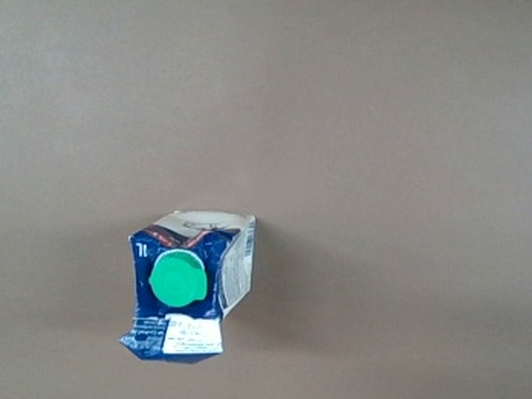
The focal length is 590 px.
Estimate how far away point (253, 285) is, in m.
0.55
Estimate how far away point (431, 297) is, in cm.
54.7
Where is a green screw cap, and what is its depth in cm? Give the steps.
Pixel: (176, 278)
Edges: (150, 278), (207, 278)
Apparent size = 207 - 150 = 57 px
Real size ~ 3.3 cm
Distance from the camera = focal length * real size / apparent size = 590 * 3.3 / 57 = 34.2 cm
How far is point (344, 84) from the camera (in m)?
0.53
